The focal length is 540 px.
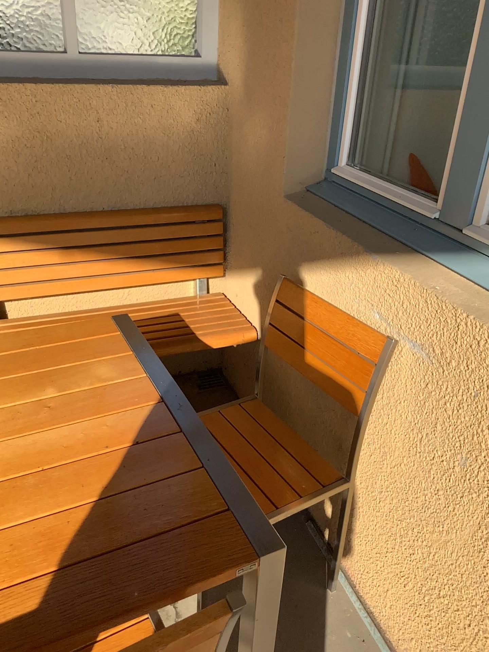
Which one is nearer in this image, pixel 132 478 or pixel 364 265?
pixel 132 478

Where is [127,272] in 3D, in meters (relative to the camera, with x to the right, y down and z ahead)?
(-0.48, -0.21, 2.20)

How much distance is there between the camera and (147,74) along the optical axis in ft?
6.66

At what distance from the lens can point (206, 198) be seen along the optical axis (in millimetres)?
2297

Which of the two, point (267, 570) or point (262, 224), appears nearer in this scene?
point (267, 570)

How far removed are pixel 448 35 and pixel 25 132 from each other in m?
1.51

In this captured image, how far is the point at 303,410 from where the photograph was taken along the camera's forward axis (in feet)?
6.00

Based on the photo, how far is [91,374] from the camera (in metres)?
1.27

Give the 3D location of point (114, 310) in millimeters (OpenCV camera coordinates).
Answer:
(-539, -55, 2240)

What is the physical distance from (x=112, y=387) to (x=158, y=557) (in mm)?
477

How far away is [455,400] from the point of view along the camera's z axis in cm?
112

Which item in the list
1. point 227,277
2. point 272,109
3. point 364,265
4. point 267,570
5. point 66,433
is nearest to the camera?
point 267,570

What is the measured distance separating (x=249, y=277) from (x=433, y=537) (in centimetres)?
119

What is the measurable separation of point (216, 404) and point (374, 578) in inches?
41.3

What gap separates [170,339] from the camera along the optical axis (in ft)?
6.60

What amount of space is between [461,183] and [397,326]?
0.35 meters

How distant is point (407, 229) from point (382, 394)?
430mm

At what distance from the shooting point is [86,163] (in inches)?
80.5

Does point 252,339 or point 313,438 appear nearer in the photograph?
point 313,438

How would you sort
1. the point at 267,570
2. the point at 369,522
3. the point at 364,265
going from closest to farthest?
the point at 267,570
the point at 364,265
the point at 369,522

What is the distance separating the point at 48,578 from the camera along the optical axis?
2.60 feet

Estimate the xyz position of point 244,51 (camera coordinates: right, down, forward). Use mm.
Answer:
(-4, -971, 1935)

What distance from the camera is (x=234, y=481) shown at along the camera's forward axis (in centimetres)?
101
